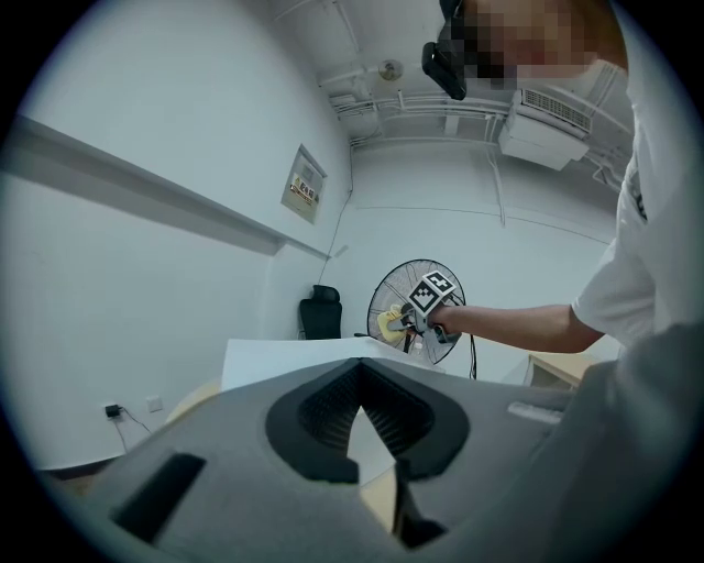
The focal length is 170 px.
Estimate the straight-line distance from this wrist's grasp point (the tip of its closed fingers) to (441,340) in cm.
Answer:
32.5

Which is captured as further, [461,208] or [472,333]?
[461,208]

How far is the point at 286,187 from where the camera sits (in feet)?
3.60

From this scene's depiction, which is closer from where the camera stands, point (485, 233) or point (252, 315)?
point (252, 315)

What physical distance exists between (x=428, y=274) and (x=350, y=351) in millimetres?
283

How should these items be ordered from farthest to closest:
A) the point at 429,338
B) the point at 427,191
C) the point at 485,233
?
the point at 427,191 > the point at 485,233 > the point at 429,338

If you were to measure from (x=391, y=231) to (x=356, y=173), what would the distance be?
92.9 cm

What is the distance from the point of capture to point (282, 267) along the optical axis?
4.035ft

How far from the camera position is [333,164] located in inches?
61.07

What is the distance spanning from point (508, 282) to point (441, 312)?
5.220ft

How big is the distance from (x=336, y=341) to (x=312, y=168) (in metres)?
1.51

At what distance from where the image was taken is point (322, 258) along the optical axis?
1.70 m

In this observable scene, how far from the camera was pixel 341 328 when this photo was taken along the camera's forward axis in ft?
5.81

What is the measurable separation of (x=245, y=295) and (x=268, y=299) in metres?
0.20

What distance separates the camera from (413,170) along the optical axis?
1.66 m

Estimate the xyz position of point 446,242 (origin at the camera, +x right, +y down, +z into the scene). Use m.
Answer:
(0.903, -0.382, 1.506)

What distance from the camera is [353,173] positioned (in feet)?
6.21

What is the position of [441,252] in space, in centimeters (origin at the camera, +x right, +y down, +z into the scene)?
(85.0, -28.0, 151.1)

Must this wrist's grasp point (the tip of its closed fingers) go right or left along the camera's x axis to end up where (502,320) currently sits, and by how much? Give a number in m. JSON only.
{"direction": "right", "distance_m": 0.296}

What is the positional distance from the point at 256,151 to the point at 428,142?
1953 millimetres

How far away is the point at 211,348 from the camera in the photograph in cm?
81.7

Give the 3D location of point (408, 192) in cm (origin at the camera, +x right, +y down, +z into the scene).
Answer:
(59.3, -97.2, 166.3)

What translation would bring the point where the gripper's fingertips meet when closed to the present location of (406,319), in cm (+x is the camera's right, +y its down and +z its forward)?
(12.2, 4.4, 29.3)

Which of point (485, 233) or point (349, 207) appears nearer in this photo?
point (485, 233)

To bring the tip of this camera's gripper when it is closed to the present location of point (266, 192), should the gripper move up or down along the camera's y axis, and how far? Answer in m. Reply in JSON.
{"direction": "up", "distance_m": 0.617}

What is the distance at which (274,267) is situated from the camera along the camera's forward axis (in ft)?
4.05

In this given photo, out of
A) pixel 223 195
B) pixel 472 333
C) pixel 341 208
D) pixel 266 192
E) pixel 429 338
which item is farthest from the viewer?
pixel 341 208
